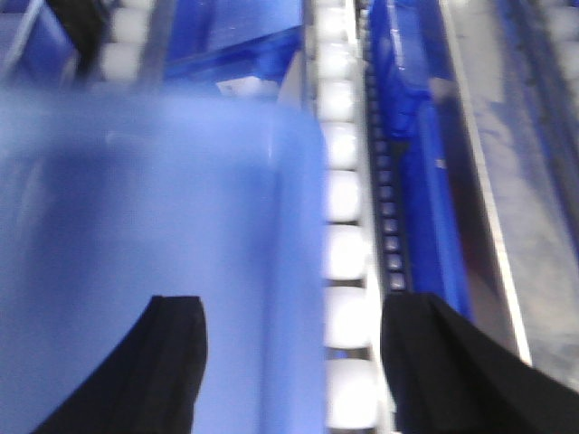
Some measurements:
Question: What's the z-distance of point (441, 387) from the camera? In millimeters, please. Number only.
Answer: 81

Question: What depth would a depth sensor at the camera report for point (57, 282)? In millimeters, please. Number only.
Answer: 257

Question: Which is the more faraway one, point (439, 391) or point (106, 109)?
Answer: point (106, 109)

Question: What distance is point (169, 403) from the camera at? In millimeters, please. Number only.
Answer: 80

